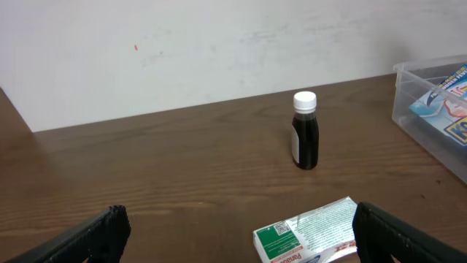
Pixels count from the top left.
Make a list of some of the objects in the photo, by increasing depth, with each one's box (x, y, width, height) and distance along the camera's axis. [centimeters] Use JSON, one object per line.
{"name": "blue and white packet", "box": [409, 64, 58, 85], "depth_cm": 29.9}
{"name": "dark bottle", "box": [292, 91, 27, 78], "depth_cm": 32.8}
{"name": "clear plastic container", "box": [392, 55, 75, 128], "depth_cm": 34.7}

